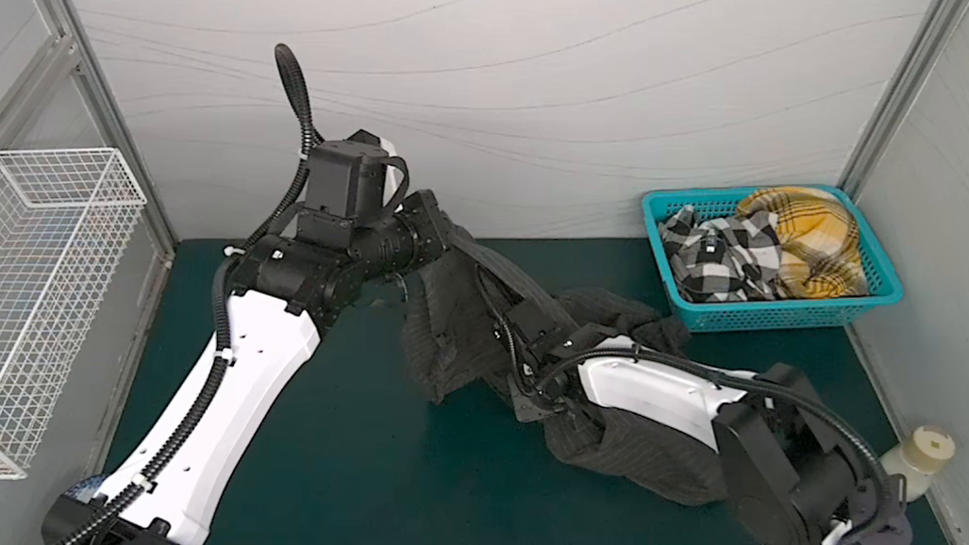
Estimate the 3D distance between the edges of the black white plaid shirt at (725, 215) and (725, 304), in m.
0.169
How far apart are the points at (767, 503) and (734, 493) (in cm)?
3.1
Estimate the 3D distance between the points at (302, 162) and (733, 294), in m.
0.741
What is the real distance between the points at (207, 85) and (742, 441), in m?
0.881
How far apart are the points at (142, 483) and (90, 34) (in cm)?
81.3
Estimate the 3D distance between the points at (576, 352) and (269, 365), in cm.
34.5
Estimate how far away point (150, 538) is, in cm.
42.3
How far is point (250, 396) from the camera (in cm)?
48.0
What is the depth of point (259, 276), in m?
0.533
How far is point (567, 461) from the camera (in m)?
0.943
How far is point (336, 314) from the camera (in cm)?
54.8
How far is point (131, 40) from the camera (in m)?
0.991
